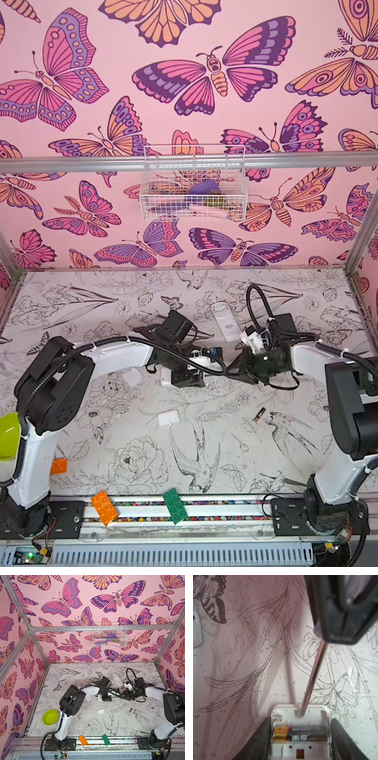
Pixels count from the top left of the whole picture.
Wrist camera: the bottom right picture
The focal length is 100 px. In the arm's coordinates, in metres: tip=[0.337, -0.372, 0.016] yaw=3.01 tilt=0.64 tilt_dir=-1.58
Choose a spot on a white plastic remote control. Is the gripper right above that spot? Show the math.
White plastic remote control: at (318, 712)
Spot straight below the gripper: (299, 725)
Offset right in the picture ≈ 0.018 m
Offset up in the picture ≈ 0.009 m
Picture right, in the arm's axes = (cos(yaw), sin(yaw)) = (cos(3.01), sin(3.01)) = (-0.991, 0.131)
Picture up, in the arm's axes = (-sin(yaw), cos(yaw)) = (-0.131, -0.991)
Move = offset right * picture right + offset up * picture up = 0.018 * (-0.991, 0.131) + 0.009 * (-0.131, -0.991) = (-0.019, -0.007) m
Goal = tip + move = (0.337, -0.372) + (-0.019, -0.007) = (0.318, -0.379) m
Distance to move = sqrt((-0.019)^2 + (-0.007)^2) = 0.02025 m
Lined up (within 0.02 m)? 0.02025 >= 0.02, so no
